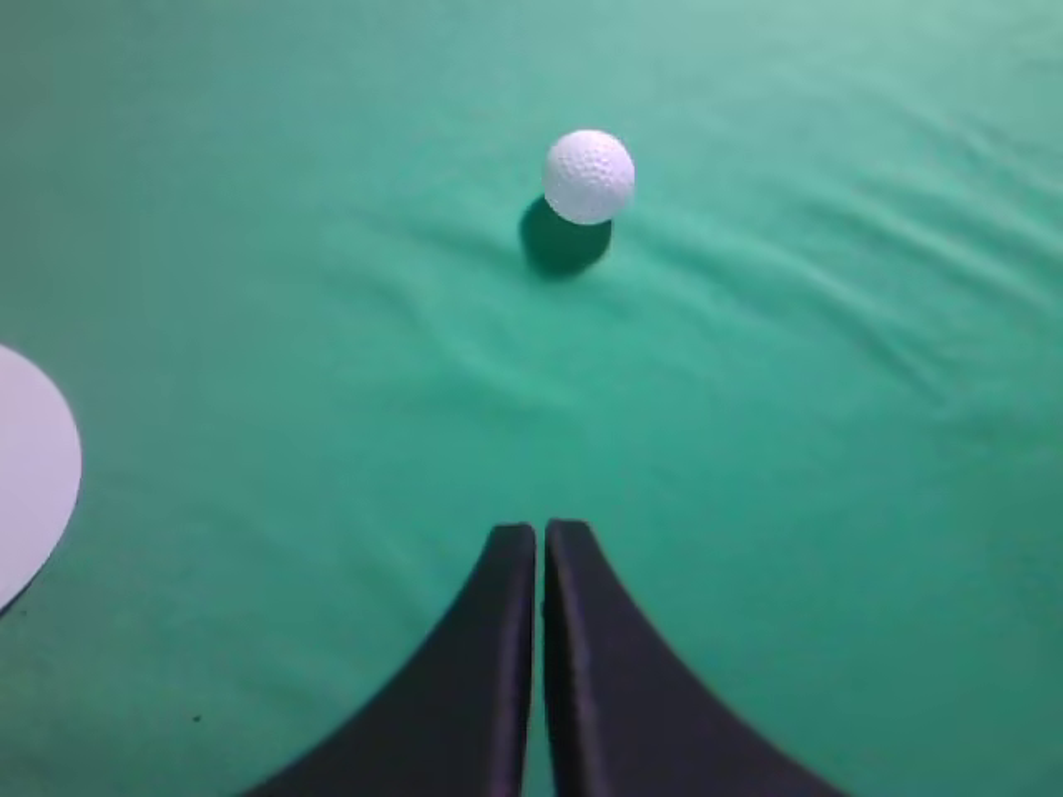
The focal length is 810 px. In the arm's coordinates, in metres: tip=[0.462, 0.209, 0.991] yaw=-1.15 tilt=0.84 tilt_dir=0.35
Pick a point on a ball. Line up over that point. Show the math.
Ball: at (590, 175)
Spot straight below the gripper: (496, 699)
Offset right in the picture ≈ 0.031 m
Offset up in the picture ≈ 0.196 m
Picture right, in the arm's axes = (cos(yaw), sin(yaw)) = (cos(-1.15), sin(-1.15)) = (0.408, -0.913)
Picture up, in the arm's axes = (-sin(yaw), cos(yaw)) = (0.913, 0.408)
Move = offset right × picture right + offset up × picture up = 0.031 × (0.408, -0.913) + 0.196 × (0.913, 0.408) = (0.192, 0.052) m
Goal = tip + move = (0.462, 0.209) + (0.192, 0.052) = (0.654, 0.261) m
Distance to move = √(0.192² + 0.052²) = 0.199 m
Lined up before the move (within 0.02 m)? 0.199 ≥ 0.02, so no
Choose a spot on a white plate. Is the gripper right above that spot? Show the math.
White plate: at (30, 470)
Spot straight below the gripper: (496, 699)
Offset right in the picture ≈ -0.171 m
Offset up in the picture ≈ 0.073 m
Picture right, in the arm's axes = (cos(yaw), sin(yaw)) = (cos(-1.15), sin(-1.15)) = (0.408, -0.913)
Picture up, in the arm's axes = (-sin(yaw), cos(yaw)) = (0.913, 0.408)
Move = offset right × picture right + offset up × picture up = -0.171 × (0.408, -0.913) + 0.073 × (0.913, 0.408) = (-0.003, 0.186) m
Goal = tip + move = (0.462, 0.209) + (-0.003, 0.186) = (0.459, 0.395) m
Distance to move = √((-0.003)² + 0.186²) = 0.186 m
Lined up (within 0.02 m)? 0.186 ≥ 0.02, so no
